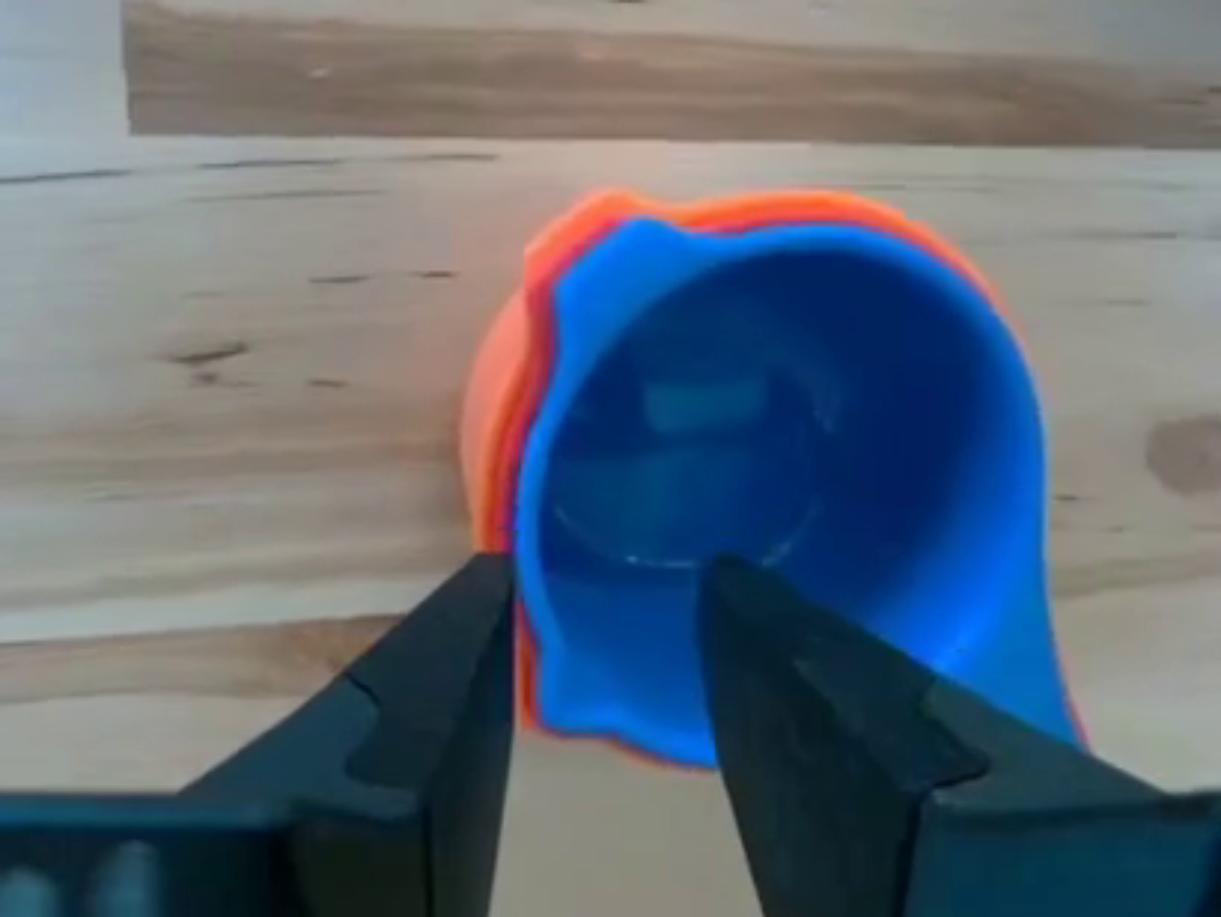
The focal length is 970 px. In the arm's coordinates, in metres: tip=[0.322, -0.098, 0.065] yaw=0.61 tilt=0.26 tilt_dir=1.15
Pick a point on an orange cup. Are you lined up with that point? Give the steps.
Orange cup: at (501, 424)
Where the gripper would land: (496, 446)
Offset right in the image ≈ -0.009 m
Offset up in the image ≈ 0.016 m
Image right, in the arm's axes = (cos(yaw), sin(yaw)) = (cos(0.61), sin(0.61)) = (0.820, 0.573)
Image up, in the arm's axes = (-sin(yaw), cos(yaw)) = (-0.573, 0.820)
Move = offset right * image right + offset up * image up = -0.009 * (0.820, 0.573) + 0.016 * (-0.573, 0.820) = (-0.017, 0.008) m
New position = tip + move = (0.322, -0.098) + (-0.017, 0.008) = (0.305, -0.090) m
Length of the move = sqrt((-0.017)^2 + 0.008^2) = 0.019 m
Lined up (within 0.02 m)? 0.019 < 0.02, so yes
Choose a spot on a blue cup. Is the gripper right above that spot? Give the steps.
Blue cup: at (778, 486)
Where the gripper would land: (496, 446)
Offset right in the image ≈ 0.049 m
Offset up in the image ≈ -0.006 m
Image right, in the arm's axes = (cos(yaw), sin(yaw)) = (cos(0.61), sin(0.61)) = (0.820, 0.573)
Image up, in the arm's axes = (-sin(yaw), cos(yaw)) = (-0.573, 0.820)
Move = offset right * image right + offset up * image up = 0.049 * (0.820, 0.573) + (-0.006) * (-0.573, 0.820) = (0.044, 0.023) m
New position = tip + move = (0.322, -0.098) + (0.044, 0.023) = (0.366, -0.075) m
Length of the move = sqrt(0.044^2 + 0.023^2) = 0.050 m
Lined up (within 0.02 m)? 0.050 >= 0.02, so no
